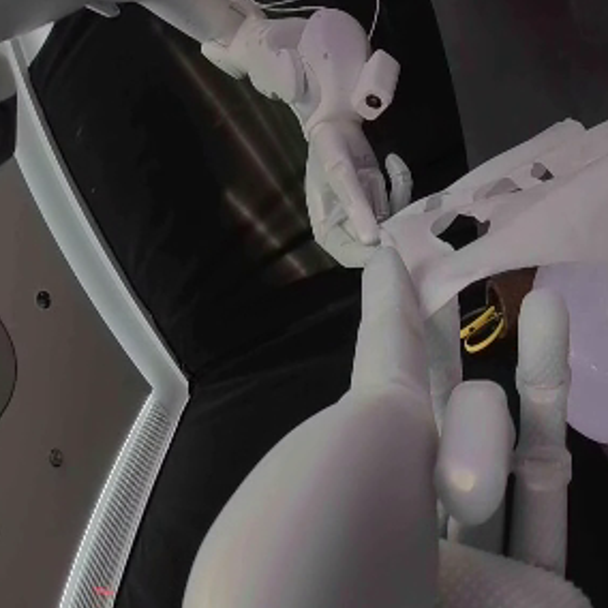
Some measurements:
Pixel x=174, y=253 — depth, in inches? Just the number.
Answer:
54
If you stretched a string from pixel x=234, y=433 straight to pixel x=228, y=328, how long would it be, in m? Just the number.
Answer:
0.50
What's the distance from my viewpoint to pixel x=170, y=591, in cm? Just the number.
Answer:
80
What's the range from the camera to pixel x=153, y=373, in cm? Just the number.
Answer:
147
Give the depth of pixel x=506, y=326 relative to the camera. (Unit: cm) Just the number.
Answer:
38
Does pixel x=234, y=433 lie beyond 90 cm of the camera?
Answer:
yes
